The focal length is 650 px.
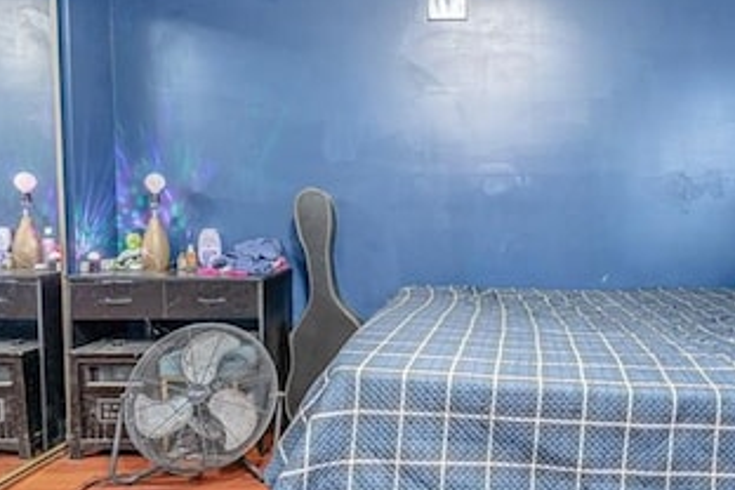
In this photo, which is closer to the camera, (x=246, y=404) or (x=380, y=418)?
(x=380, y=418)

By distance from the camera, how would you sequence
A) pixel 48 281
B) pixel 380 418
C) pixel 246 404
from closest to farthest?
pixel 380 418 < pixel 246 404 < pixel 48 281

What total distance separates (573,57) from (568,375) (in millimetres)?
2238

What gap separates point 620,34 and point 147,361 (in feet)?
8.78

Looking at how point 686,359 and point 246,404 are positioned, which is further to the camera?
point 246,404

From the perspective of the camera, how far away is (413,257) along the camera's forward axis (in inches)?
137

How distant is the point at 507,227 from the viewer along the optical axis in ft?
11.1

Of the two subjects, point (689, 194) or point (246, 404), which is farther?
point (689, 194)

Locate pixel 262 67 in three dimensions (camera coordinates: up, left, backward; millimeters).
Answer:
(924, 506, -3529)

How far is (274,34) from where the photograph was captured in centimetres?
351

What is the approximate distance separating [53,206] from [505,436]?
8.42 ft

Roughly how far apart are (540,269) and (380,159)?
1.04 m

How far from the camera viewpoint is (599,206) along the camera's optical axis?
10.7ft

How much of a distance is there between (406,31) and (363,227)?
3.43 feet

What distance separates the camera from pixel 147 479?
2807mm

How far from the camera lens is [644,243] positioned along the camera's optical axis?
3.24m

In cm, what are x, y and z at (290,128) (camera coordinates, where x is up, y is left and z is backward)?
(61, 36, -353)

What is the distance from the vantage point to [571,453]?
1422 mm

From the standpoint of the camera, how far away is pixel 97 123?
3539mm

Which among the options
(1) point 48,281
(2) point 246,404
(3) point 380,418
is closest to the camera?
(3) point 380,418

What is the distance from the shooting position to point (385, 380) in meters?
1.53

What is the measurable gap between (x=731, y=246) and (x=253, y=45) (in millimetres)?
2731

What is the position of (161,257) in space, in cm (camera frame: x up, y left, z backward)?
(-6, 95, -337)
